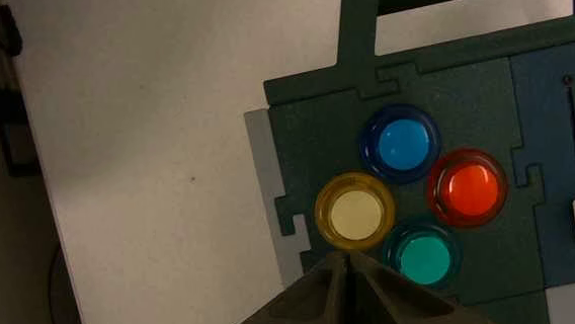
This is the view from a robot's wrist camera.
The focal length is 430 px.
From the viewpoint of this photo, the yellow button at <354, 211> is 6.8 inches away.
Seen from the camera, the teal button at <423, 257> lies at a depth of 6.8 inches.
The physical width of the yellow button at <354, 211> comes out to 1.3 inches.
